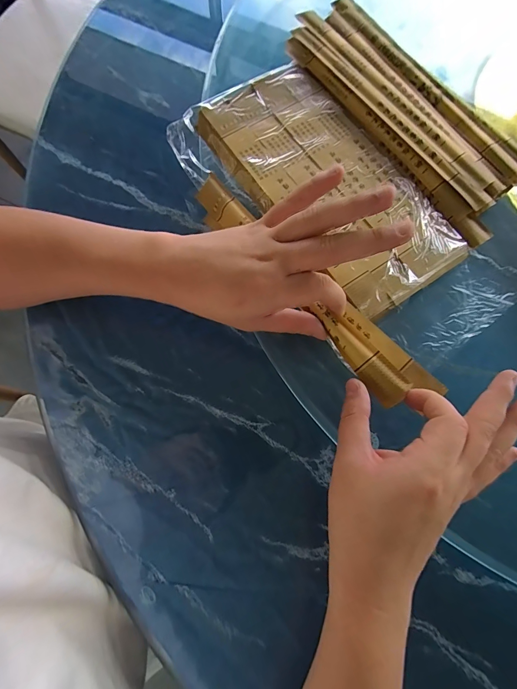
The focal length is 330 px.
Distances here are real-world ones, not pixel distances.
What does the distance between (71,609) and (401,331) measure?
1.143 ft

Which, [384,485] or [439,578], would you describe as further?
[439,578]

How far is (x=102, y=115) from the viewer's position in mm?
392

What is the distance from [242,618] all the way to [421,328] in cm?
29.1

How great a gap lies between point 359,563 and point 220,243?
0.231 m

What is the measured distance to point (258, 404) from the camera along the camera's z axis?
316mm

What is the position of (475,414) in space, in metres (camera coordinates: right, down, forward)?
(0.147, 0.048, 0.223)

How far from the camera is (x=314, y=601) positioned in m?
0.276

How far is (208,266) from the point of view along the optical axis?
0.235 m

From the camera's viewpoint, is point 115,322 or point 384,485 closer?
point 384,485

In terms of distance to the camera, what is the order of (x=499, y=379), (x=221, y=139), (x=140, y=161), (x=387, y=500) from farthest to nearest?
(x=140, y=161) > (x=221, y=139) > (x=499, y=379) > (x=387, y=500)

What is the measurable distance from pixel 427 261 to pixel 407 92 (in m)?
0.182

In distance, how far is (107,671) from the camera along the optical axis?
0.838 feet

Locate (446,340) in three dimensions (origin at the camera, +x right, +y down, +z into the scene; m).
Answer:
(0.165, -0.003, 0.288)

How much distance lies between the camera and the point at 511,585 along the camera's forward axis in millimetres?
282

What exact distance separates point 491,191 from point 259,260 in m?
0.243

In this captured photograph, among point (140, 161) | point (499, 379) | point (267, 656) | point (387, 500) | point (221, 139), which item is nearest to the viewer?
point (387, 500)

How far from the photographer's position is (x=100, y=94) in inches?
15.75

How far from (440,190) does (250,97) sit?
8.20 inches

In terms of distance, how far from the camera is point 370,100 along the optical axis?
32.0 centimetres

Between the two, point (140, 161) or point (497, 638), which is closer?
point (497, 638)

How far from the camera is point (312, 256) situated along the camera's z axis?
0.218 metres

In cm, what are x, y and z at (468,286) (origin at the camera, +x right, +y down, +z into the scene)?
(19.5, -5.4, 30.5)
